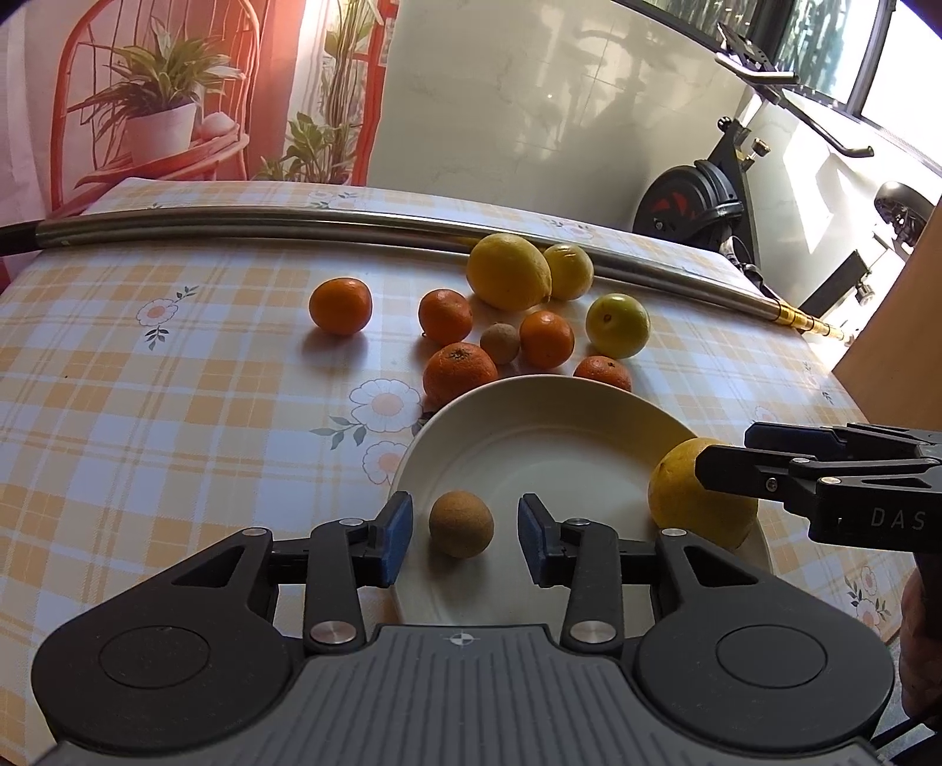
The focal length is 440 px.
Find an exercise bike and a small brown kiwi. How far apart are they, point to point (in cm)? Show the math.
Exercise bike: at (698, 205), depth ≈ 107.7 cm
Small brown kiwi: at (459, 519), depth ≈ 16.7 cm
Gap in the image plane ≈ 93.2 cm
Depth gap = 107.7 − 16.7 = 91.0 cm
Straight-line distance = √(gap in the image plane² + depth gap²) = √(93.2² + 91.0²) = 130.3 cm
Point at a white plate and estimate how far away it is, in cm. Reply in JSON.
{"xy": [577, 442], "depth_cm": 23.7}
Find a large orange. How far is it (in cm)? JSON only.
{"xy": [341, 304], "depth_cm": 24.6}
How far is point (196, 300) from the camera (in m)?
0.258
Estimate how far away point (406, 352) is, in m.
0.268
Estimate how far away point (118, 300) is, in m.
0.239
